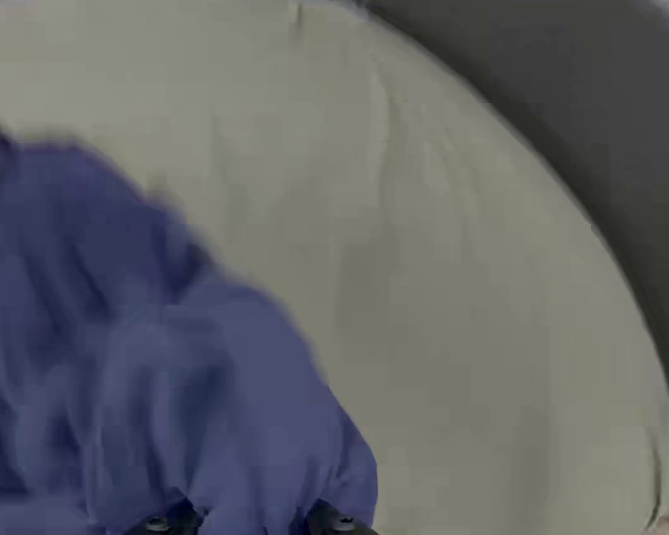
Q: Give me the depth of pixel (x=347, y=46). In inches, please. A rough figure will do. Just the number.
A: 20
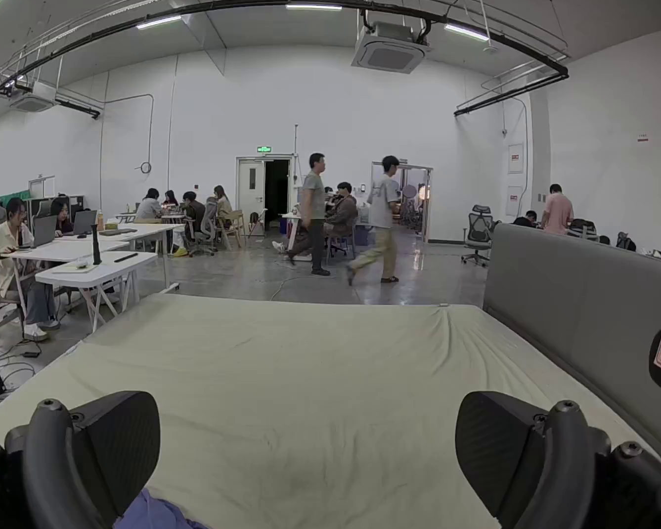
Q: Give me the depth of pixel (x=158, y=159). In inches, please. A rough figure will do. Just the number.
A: 257
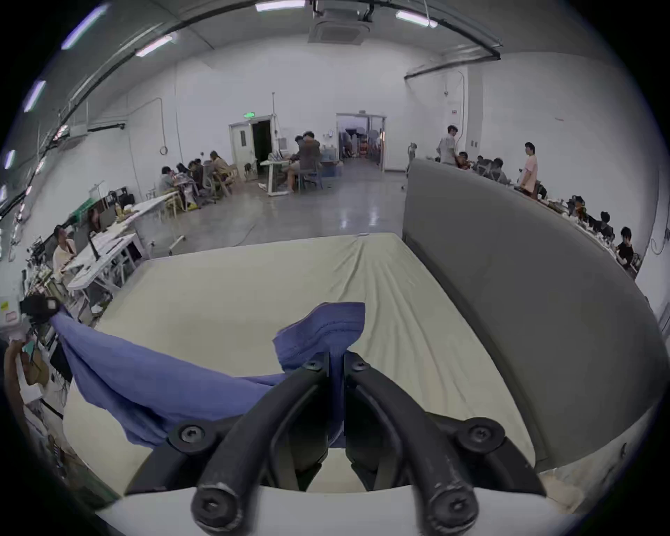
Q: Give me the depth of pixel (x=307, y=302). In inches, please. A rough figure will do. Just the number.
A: 32
